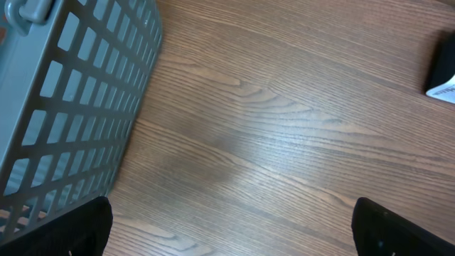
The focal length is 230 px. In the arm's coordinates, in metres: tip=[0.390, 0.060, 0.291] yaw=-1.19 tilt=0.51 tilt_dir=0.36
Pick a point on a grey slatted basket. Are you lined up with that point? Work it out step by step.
Grey slatted basket: pixel (78, 66)
Spot straight below the gripper: (225, 158)
Offset right in the image ≈ -0.120 m
Offset up in the image ≈ 0.087 m
Image right, in the arm's axes = (cos(yaw), sin(yaw)) = (cos(-1.19), sin(-1.19)) = (0.372, -0.928)
Image up, in the arm's axes = (-sin(yaw), cos(yaw)) = (0.928, 0.372)
Move = offset right × image right + offset up × image up = -0.120 × (0.372, -0.928) + 0.087 × (0.928, 0.372) = (0.036, 0.144) m
Goal = tip + move = (0.390, 0.060) + (0.036, 0.144) = (0.426, 0.204) m
Distance to move = √(0.036² + 0.144²) = 0.148 m
Lined up (within 0.02 m)? 0.148 ≥ 0.02, so no
